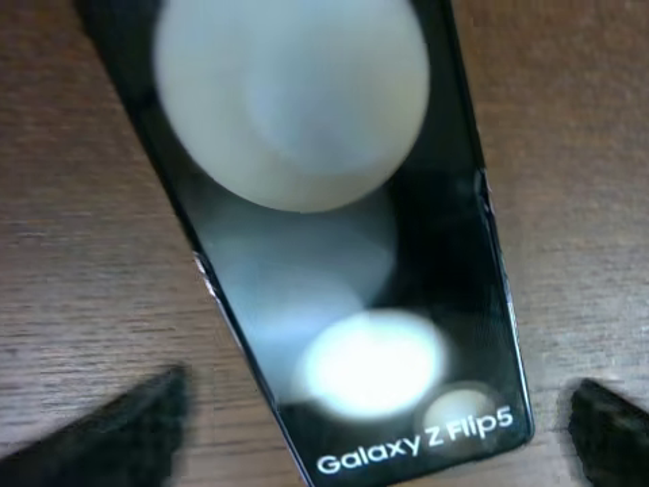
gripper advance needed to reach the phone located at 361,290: 2.5 cm
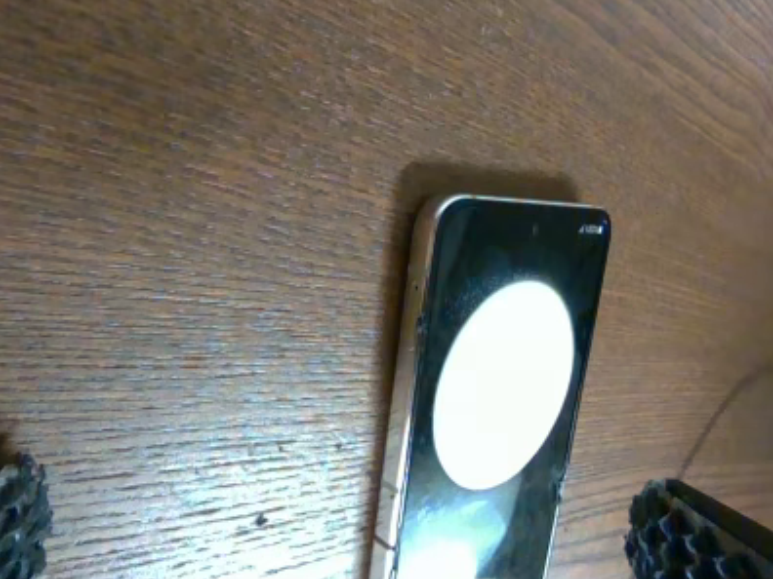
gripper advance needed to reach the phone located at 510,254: 7.0 cm
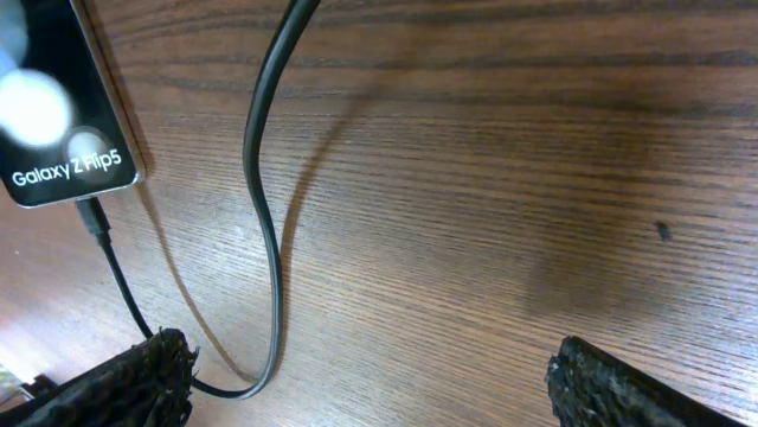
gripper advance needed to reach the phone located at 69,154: 11.2 cm
